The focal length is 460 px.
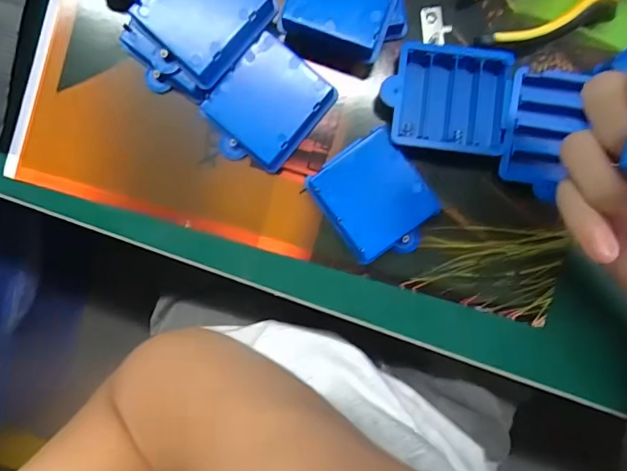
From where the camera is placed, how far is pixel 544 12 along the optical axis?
29.5 cm

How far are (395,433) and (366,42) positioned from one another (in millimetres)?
278

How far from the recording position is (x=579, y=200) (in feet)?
0.709

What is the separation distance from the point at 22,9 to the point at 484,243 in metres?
0.329

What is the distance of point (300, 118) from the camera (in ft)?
0.958

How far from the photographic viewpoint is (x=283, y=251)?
31.1 cm

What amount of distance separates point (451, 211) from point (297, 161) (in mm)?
108

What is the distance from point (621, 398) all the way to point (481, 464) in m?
0.150

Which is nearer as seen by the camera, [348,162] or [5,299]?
[348,162]

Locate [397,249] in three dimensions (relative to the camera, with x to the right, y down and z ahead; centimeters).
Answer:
(5.6, 0.9, 30.7)

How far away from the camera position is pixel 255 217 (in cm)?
31.1

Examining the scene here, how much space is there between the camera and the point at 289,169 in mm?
309

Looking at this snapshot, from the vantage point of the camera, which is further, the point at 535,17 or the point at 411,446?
the point at 411,446

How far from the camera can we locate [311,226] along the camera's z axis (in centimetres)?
31.1

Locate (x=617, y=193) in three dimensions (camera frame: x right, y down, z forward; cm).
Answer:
(13.4, -1.9, 20.4)

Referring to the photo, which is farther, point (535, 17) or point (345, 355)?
point (345, 355)

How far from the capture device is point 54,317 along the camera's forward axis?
97.6cm

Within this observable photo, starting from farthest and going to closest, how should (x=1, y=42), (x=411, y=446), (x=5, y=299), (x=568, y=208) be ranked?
(x=5, y=299), (x=411, y=446), (x=1, y=42), (x=568, y=208)

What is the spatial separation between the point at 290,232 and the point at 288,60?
0.110 m

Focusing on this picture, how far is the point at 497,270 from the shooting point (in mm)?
312

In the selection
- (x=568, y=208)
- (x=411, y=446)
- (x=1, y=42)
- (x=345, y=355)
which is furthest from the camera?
(x=345, y=355)

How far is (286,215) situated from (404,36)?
141 millimetres

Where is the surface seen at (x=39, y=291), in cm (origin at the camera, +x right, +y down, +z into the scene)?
(-52.4, 10.7, 88.7)
